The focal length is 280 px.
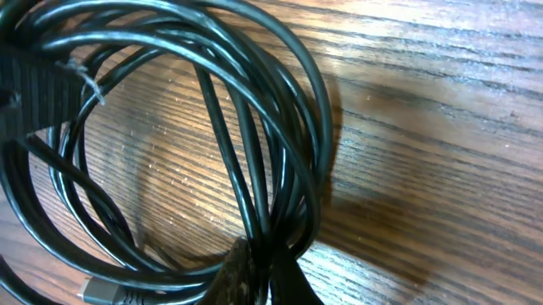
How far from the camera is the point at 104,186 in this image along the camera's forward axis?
0.152 meters

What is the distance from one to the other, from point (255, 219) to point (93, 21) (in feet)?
0.261

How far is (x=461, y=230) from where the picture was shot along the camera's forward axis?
87 millimetres

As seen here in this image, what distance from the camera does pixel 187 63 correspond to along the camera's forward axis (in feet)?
0.392

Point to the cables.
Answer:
(264, 215)

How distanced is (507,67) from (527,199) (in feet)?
0.127

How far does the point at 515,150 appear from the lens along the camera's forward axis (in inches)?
3.10

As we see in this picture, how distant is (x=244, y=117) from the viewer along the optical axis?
0.094 meters

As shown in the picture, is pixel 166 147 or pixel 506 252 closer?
pixel 506 252

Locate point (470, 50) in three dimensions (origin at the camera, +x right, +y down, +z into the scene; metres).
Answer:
(0.059, -0.030, 0.080)

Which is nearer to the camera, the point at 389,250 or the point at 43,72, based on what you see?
the point at 43,72

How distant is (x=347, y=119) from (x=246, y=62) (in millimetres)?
40

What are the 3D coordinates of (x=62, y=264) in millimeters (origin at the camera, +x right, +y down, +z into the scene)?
(-136, 75, 180)

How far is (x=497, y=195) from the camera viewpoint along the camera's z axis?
82 mm

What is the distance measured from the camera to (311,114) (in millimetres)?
94

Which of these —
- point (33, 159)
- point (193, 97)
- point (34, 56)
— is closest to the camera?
point (34, 56)

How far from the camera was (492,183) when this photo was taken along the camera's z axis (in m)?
0.082

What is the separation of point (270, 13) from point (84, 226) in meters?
0.123
